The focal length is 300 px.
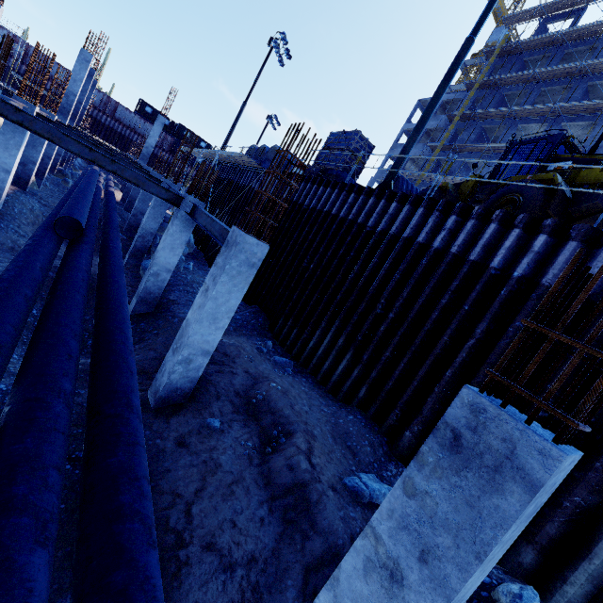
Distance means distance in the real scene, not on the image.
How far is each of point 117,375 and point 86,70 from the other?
2180 cm

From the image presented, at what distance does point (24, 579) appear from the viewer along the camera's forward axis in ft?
7.23

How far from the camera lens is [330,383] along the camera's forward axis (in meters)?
8.63

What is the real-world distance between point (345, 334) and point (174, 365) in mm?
4771

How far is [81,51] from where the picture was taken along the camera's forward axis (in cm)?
1719

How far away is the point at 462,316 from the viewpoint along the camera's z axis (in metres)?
6.57

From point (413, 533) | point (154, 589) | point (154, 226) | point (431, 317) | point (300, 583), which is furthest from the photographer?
point (154, 226)

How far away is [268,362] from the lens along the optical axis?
896 cm

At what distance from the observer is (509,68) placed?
34688 millimetres

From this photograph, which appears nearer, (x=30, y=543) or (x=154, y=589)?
(x=30, y=543)

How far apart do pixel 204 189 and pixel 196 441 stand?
7757 millimetres

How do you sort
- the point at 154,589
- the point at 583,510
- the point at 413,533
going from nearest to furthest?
1. the point at 413,533
2. the point at 154,589
3. the point at 583,510

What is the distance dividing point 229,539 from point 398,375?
478 cm

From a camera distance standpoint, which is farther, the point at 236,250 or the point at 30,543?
the point at 236,250

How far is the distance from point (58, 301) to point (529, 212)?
441 inches

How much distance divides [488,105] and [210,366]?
43.6 m

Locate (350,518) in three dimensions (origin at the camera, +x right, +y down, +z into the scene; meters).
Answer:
(0.73, 3.29, 4.56)

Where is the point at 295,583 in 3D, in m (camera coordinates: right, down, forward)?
(-0.08, 3.55, 3.79)

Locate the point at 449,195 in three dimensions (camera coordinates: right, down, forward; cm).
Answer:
(565, -404, 1148)

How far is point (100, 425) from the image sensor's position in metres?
3.82

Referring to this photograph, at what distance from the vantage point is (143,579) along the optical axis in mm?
2555

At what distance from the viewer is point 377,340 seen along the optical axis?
7.94m

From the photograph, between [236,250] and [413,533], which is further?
[236,250]
